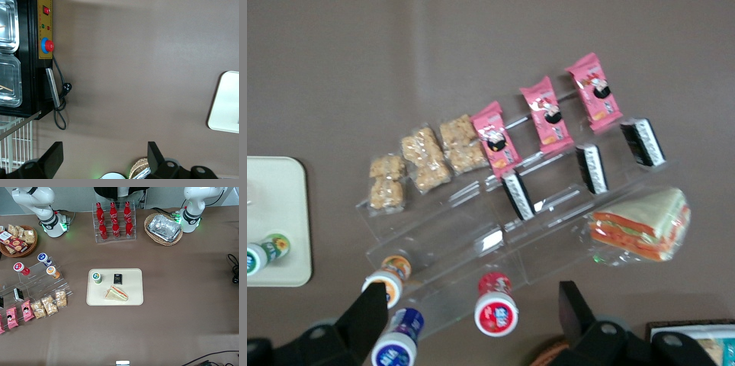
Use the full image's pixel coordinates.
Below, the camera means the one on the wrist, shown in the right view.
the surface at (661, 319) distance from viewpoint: 63.5 cm
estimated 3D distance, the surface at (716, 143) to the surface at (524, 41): 43.4 cm
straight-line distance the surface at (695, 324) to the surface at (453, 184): 60.2 cm
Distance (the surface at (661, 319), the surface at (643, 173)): 33.0 cm
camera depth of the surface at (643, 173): 57.9 cm
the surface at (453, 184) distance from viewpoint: 58.6 cm
